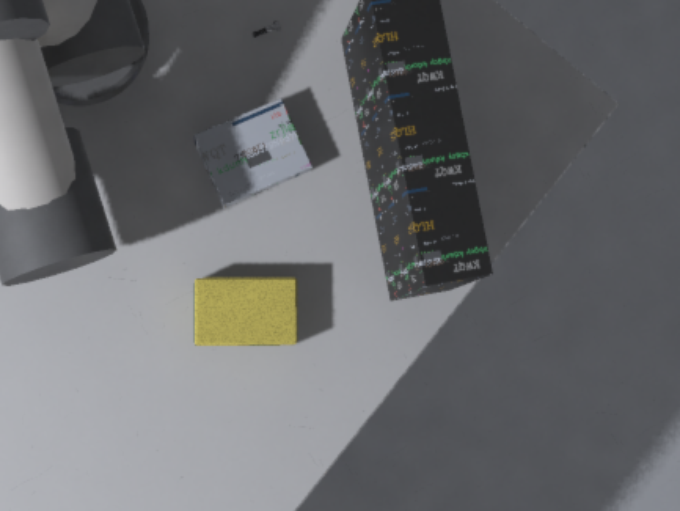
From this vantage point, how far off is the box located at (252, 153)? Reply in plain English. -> From the viewpoint of this photo, the box located at (252, 153) is 1.4 m away.
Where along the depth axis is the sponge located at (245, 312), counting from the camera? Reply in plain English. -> The scene depth at the sponge located at (245, 312) is 1.4 m.
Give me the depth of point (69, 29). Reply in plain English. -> Point (69, 29) appears at a camera distance of 1.2 m.
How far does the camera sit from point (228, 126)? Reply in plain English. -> The distance between the camera and point (228, 126) comes out to 1.4 m.
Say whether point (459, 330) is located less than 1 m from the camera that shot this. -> No.
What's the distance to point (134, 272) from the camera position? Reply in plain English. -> From where the picture was taken, point (134, 272) is about 1.4 m away.
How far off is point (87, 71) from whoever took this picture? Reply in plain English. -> The camera is separated from point (87, 71) by 1.3 m.
